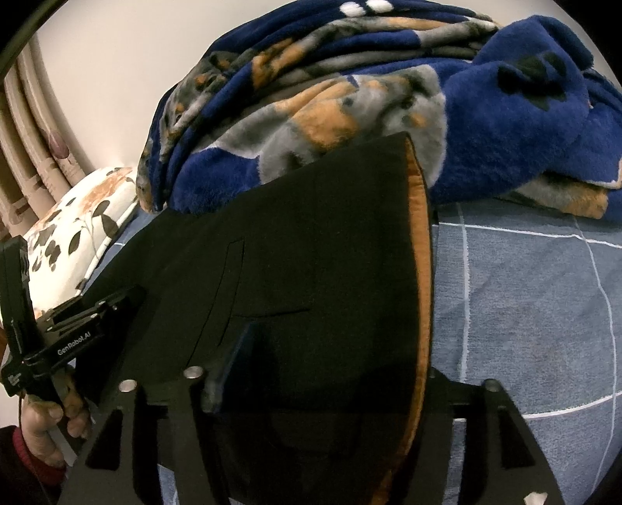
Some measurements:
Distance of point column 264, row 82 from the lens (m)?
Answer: 0.153 m
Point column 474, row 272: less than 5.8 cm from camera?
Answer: No
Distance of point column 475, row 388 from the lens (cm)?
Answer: 6.1 cm
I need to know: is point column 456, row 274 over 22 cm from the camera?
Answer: No
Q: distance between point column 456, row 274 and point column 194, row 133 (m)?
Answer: 0.237 m
